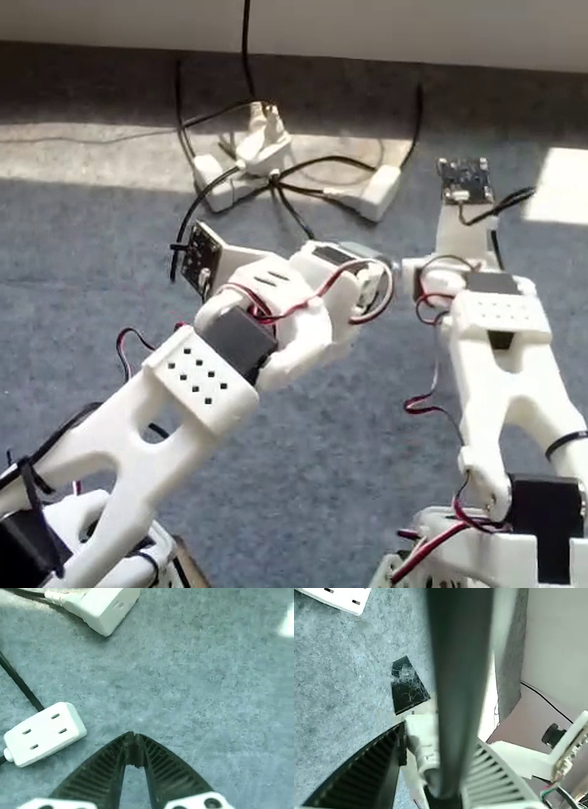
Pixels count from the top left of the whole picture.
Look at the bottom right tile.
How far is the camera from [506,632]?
0.462 m

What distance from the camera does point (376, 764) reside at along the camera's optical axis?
10.1 cm

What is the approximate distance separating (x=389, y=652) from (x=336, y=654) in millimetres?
61

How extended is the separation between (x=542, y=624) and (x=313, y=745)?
41.9cm

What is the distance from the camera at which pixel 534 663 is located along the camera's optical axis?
0.564 m

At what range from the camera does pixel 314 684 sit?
0.218 metres

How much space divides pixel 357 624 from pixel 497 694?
392 millimetres

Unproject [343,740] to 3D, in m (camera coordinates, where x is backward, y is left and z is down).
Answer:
(-0.274, 0.099, 0.042)

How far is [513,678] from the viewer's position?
0.604 metres

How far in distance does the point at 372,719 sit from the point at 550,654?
374 millimetres

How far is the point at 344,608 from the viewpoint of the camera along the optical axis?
186 millimetres

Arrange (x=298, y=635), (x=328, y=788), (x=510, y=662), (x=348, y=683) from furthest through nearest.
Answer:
(x=510, y=662)
(x=348, y=683)
(x=298, y=635)
(x=328, y=788)

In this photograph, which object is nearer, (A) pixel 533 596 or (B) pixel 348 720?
(B) pixel 348 720

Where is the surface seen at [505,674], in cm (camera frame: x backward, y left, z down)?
(-55.3, -12.9, -4.7)

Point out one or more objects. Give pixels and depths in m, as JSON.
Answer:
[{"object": "white two-prong plug", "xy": [420, 740], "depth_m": 0.122}]

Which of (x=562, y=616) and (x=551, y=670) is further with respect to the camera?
(x=551, y=670)

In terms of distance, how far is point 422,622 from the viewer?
28.9cm

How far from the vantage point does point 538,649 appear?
0.532 m
